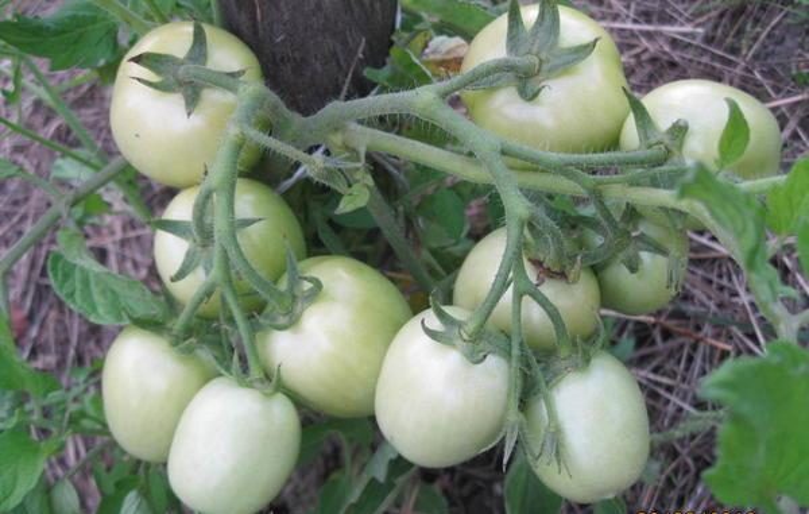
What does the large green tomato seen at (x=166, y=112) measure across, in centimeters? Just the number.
6.0
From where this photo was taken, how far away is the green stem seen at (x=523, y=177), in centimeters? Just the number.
46.1
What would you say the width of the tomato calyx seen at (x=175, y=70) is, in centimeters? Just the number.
4.0
